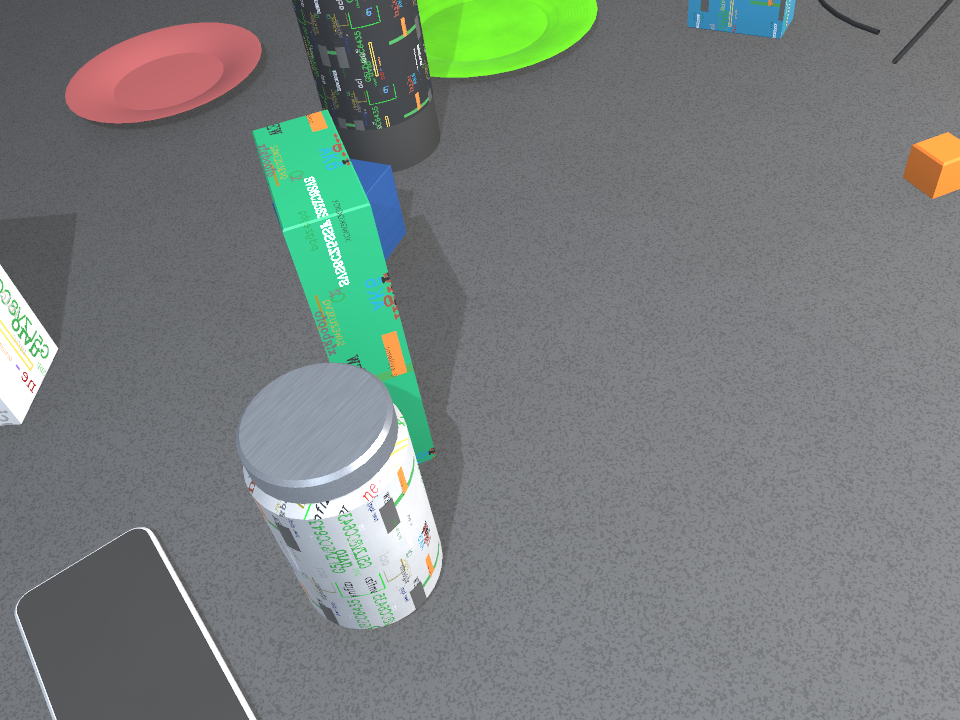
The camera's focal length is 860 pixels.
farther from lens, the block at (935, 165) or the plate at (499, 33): the plate
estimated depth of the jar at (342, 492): 0.333 m
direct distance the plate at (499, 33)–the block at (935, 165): 0.413 m
